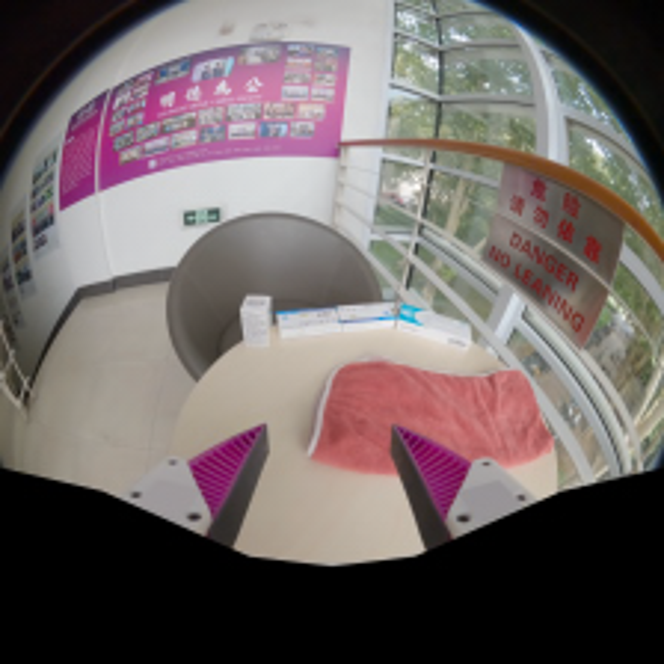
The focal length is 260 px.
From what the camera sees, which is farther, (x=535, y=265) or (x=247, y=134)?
(x=247, y=134)

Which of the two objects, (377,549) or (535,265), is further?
(535,265)

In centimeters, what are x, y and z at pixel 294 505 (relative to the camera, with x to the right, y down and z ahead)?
(-4.1, 18.9, 23.2)

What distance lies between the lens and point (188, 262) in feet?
2.658

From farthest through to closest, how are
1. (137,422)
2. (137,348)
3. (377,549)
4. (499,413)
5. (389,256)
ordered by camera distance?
(389,256)
(137,348)
(137,422)
(499,413)
(377,549)

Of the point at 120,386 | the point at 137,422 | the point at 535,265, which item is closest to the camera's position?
the point at 535,265

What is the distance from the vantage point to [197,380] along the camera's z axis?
0.711 m

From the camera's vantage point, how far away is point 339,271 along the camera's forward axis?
1052 mm

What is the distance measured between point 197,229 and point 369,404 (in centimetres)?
215.6

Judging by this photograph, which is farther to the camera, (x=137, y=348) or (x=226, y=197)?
(x=226, y=197)

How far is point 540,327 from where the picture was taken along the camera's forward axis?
125.5 centimetres

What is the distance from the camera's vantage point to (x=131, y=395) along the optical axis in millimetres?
1092

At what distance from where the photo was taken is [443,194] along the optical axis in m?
1.971

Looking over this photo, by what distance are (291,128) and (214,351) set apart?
1.753 m

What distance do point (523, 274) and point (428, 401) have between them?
0.449 metres

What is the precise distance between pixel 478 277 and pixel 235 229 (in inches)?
70.82

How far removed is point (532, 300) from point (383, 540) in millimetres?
589

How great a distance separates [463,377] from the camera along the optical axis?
38.2 centimetres

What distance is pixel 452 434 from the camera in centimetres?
29.1

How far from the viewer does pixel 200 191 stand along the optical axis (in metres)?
1.652

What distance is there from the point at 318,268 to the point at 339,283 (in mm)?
107

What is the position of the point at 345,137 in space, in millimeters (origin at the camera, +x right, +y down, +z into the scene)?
(103, -1546, 1648)

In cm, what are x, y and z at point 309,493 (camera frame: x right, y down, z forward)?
(-2.5, 18.0, 24.6)
